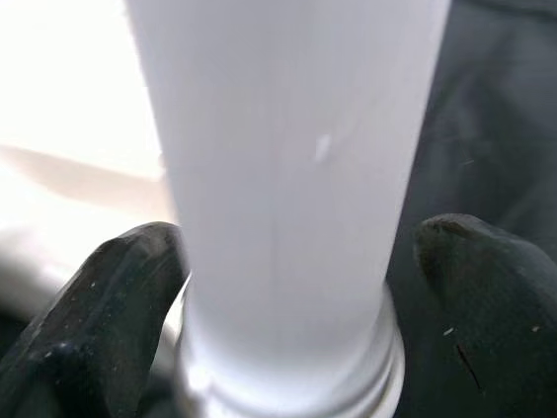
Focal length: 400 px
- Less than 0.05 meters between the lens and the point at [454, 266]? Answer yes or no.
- No.
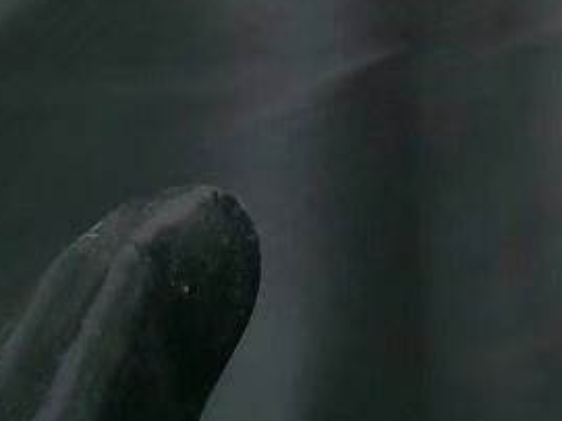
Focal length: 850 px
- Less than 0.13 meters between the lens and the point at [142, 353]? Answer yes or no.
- Yes.
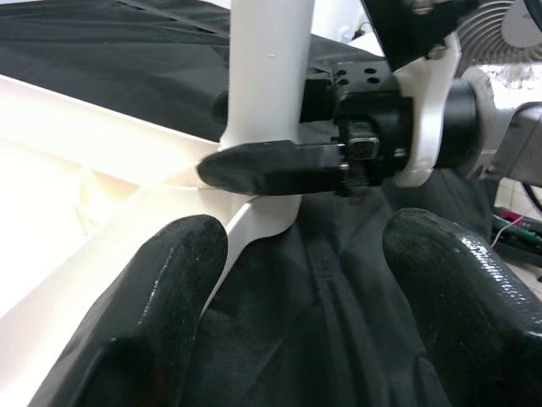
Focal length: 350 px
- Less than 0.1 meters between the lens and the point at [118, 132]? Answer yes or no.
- No.
